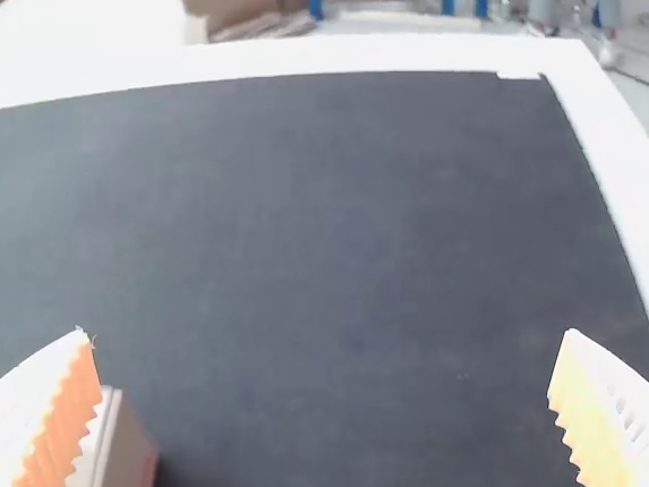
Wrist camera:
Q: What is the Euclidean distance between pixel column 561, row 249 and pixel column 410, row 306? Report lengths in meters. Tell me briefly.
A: The distance from pixel column 561, row 249 to pixel column 410, row 306 is 0.173m.
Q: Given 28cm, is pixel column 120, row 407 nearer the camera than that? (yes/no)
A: No
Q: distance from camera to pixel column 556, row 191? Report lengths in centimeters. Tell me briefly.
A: The distance from the camera to pixel column 556, row 191 is 65.6cm.
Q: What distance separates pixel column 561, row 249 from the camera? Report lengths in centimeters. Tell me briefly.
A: In camera coordinates, pixel column 561, row 249 has a depth of 58.7cm.
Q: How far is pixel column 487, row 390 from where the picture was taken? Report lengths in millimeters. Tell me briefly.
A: Pixel column 487, row 390 sits 473mm from the camera.
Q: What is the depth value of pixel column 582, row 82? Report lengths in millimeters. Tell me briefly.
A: Pixel column 582, row 82 lies at roughly 878mm from the camera.
